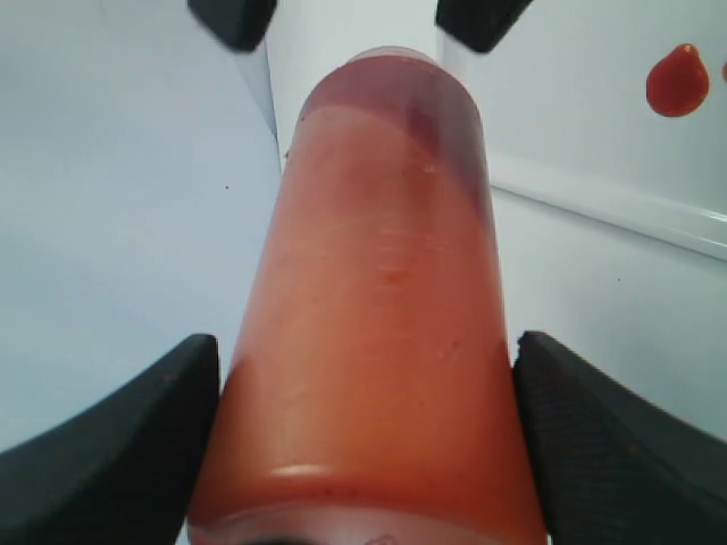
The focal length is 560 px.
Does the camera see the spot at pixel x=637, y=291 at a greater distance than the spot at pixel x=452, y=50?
nope
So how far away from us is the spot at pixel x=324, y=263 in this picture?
111 millimetres
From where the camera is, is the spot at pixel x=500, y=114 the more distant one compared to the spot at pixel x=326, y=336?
yep
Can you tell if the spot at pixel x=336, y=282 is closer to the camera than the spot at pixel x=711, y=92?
yep
